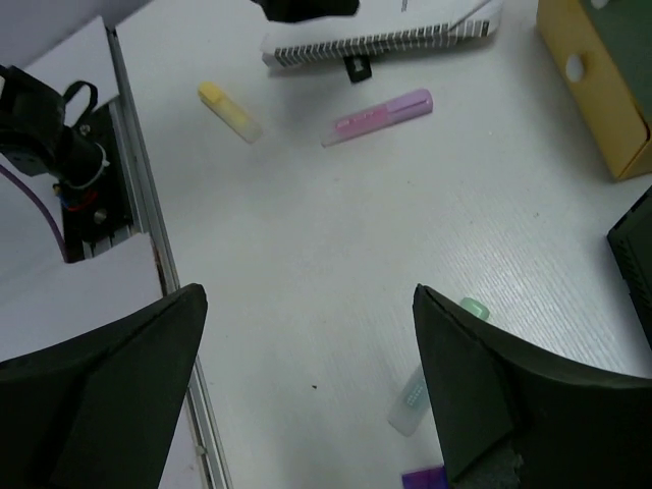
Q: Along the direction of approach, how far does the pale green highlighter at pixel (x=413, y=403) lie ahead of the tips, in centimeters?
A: Something like 2.3 cm.
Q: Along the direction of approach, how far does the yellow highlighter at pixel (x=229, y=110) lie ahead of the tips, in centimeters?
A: Something like 34.5 cm.
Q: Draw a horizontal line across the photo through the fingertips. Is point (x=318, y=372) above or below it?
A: In the photo, point (x=318, y=372) is below the fingertips.
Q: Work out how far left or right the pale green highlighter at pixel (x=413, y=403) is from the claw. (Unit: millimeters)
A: Something like 75 mm right.
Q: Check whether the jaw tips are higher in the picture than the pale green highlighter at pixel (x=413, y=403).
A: Yes.
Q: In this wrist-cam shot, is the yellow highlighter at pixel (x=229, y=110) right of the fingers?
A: No.
